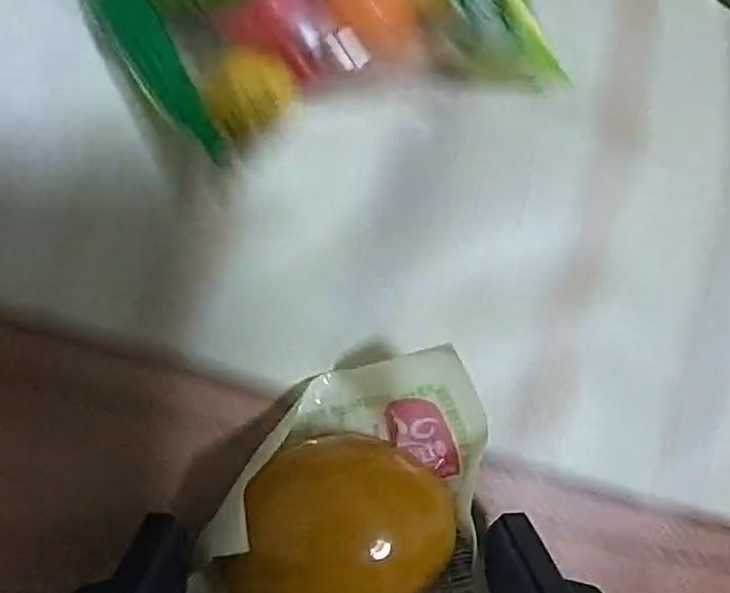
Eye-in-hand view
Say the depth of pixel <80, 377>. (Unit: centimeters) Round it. 13 cm
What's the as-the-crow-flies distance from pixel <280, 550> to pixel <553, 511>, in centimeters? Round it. 8 cm
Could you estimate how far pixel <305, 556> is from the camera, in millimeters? 95 mm
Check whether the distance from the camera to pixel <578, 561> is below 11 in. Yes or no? yes
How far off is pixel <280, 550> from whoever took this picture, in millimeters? 95 mm
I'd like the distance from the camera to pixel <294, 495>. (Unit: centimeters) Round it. 10 cm
